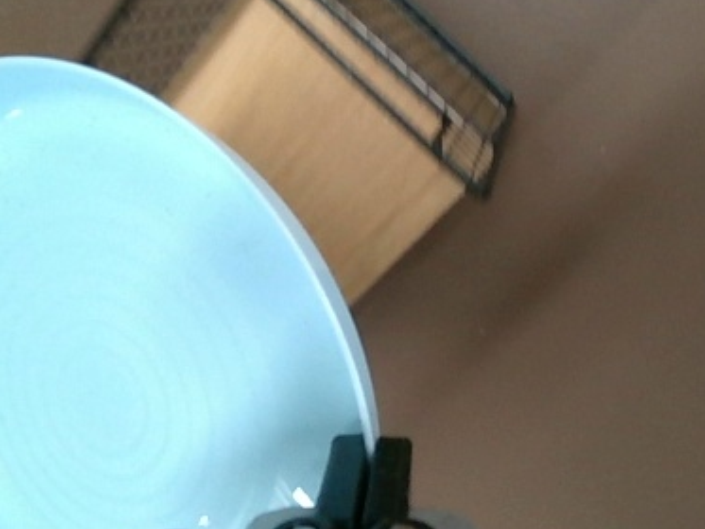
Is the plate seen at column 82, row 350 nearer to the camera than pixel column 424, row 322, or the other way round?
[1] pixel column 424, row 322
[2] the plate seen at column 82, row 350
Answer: 2
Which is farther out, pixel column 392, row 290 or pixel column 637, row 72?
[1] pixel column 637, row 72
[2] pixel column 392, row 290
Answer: 2
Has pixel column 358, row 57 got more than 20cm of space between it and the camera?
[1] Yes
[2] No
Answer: 1
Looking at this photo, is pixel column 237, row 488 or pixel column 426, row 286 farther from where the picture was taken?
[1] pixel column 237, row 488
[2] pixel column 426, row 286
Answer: 2
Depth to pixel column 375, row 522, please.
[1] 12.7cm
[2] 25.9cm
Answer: 1
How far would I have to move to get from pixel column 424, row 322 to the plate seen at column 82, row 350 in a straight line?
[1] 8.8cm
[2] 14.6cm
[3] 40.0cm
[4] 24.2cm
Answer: 3
